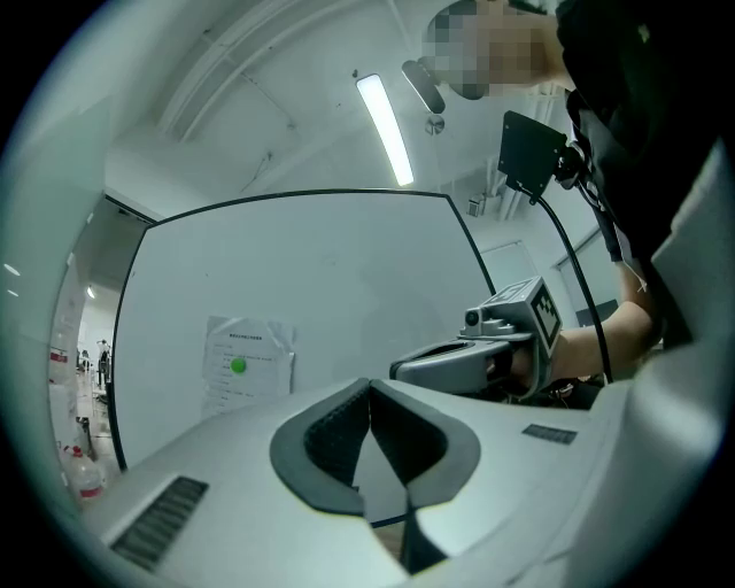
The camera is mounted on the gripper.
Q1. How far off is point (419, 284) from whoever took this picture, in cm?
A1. About 40.9 centimetres.

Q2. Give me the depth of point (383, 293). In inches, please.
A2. About 15.3 inches.

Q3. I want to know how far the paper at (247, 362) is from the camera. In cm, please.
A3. About 29.4 centimetres.

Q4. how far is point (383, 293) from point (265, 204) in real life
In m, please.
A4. About 0.431 metres.

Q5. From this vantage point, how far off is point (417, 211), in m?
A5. About 0.505 metres.

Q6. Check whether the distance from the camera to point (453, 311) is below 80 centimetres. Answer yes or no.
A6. Yes.

